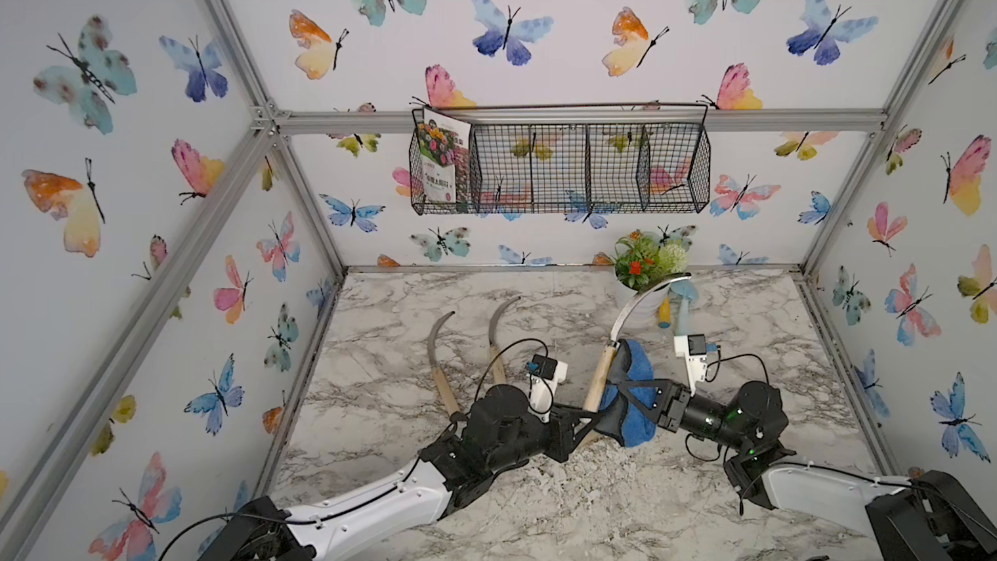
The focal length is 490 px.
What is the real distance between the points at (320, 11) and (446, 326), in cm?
62.7
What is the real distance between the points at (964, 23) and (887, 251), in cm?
39.0
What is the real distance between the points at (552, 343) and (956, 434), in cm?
73.2
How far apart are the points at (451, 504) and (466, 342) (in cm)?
54.1
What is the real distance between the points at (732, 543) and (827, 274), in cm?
71.9
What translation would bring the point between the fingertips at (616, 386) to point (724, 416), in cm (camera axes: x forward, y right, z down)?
-6.6, 14.2, 3.2
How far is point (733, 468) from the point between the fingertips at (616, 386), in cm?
19.8
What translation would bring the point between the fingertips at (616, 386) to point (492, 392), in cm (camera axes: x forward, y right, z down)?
-12.8, -17.6, -1.1
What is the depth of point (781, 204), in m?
1.127
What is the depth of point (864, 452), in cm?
93.5
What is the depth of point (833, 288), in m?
1.180
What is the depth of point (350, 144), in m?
1.014
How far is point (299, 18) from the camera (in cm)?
83.6
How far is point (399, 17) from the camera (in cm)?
83.3
